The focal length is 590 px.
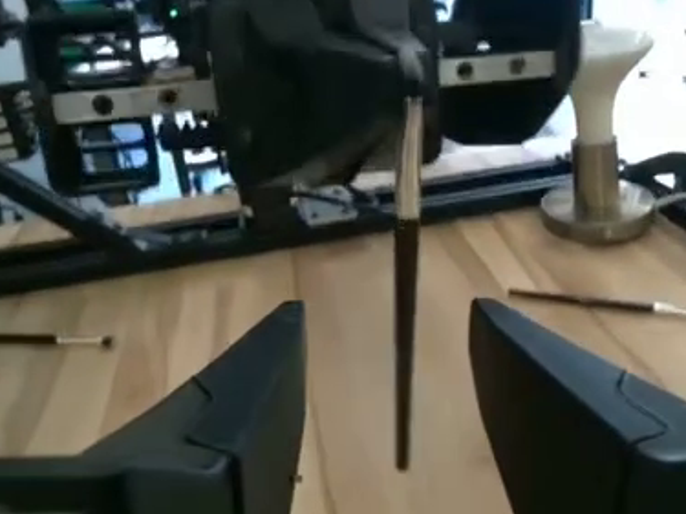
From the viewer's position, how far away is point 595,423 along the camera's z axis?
6.7 cm

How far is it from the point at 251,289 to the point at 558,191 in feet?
1.022

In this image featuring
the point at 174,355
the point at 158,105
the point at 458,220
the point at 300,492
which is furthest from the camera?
the point at 458,220

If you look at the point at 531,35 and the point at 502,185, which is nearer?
the point at 531,35

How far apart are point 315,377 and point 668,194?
15.01 inches

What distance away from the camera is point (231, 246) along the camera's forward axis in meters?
0.575

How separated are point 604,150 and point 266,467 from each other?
514 mm

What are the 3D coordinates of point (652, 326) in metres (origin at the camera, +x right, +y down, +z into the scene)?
(0.215, 0.048, 0.414)

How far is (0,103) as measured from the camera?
152.4 centimetres

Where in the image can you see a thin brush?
(405, 271)

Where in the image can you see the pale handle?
[410,165]

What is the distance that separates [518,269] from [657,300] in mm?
107

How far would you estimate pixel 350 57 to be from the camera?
135mm

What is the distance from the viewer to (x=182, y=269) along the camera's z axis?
573 millimetres

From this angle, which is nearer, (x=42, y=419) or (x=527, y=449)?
(x=527, y=449)

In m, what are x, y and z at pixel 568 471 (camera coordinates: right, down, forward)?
(0.027, 0.026, 0.073)

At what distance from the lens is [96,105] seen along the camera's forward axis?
0.588 feet

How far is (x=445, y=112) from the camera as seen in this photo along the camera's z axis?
0.716 feet

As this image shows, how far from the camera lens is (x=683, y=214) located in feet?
1.718
